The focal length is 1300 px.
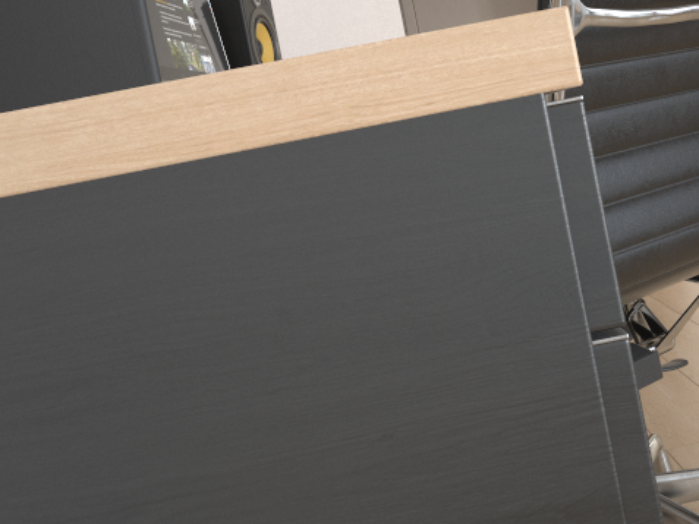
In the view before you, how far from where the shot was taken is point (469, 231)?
0.66 meters

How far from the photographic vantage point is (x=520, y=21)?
25.6 inches

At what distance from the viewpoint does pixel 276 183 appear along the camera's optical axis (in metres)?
0.66

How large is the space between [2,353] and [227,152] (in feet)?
0.50

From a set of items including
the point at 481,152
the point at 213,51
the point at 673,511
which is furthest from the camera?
the point at 213,51

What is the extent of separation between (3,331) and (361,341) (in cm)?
18

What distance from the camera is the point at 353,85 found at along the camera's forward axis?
656mm

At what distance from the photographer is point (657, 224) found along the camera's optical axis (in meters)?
1.64

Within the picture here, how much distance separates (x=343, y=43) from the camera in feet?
11.9

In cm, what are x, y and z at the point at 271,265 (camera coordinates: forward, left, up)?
(67, 4, 0)

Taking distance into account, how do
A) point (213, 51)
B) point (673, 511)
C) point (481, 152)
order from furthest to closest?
point (213, 51)
point (673, 511)
point (481, 152)

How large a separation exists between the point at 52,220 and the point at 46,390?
3.4 inches

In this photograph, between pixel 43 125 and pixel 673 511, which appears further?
pixel 673 511

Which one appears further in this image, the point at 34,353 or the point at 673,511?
the point at 673,511

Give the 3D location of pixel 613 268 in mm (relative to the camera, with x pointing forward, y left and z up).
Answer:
(670, -137, -4)

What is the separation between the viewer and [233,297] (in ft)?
2.20

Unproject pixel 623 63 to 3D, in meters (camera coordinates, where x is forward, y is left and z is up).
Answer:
(1.61, -0.35, 0.25)

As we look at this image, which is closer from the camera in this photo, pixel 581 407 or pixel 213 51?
pixel 581 407

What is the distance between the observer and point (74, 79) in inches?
46.3

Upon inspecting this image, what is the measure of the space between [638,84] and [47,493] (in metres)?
1.14

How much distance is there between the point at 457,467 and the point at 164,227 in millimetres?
193

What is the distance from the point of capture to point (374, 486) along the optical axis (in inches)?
26.6

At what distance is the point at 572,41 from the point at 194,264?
0.22 metres
